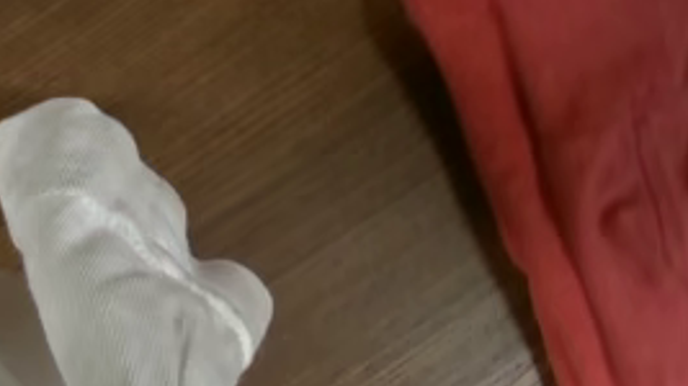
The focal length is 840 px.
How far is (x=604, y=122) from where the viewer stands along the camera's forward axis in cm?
32.3

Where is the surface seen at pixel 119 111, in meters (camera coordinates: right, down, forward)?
(-0.077, -0.028, 0.282)

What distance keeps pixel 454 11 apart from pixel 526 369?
5.35 inches

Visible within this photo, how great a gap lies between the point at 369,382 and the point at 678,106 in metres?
0.147

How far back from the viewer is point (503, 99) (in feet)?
1.036

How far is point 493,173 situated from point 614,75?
0.169ft

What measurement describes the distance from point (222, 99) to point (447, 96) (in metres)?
0.085

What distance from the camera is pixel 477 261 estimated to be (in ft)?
1.085

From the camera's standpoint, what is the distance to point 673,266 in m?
0.334

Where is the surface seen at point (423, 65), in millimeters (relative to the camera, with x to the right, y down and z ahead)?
(26, -46, 326)

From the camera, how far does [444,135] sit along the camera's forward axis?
0.328m

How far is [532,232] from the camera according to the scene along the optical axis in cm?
32.4

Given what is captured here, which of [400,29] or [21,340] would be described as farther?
[400,29]

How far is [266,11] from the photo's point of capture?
0.304 metres

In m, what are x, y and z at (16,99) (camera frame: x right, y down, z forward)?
(-0.109, -0.032, 0.268)

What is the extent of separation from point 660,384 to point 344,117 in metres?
0.150

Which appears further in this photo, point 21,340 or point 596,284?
point 596,284

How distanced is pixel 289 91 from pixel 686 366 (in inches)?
6.88

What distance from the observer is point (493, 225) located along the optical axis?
1.095ft

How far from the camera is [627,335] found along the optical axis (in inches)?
12.83
